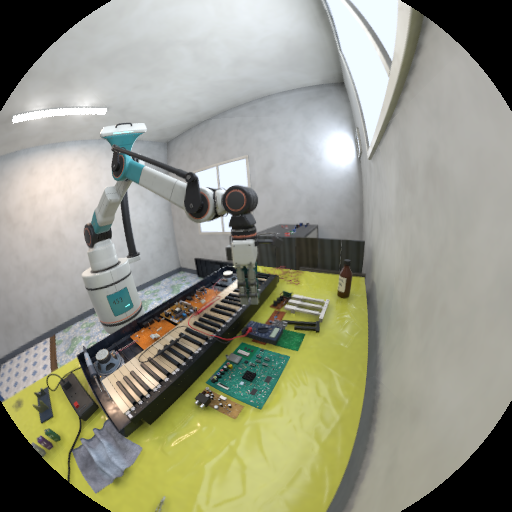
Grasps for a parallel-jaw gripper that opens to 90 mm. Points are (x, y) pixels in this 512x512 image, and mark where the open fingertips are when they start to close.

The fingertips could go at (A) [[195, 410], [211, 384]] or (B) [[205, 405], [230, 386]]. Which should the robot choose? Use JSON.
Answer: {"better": "A", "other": "finger_hits_object"}

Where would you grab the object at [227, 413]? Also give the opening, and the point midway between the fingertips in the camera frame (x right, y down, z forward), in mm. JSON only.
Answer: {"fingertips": [[197, 410], [227, 394]], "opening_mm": 87, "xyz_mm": [-103, 347, 309]}

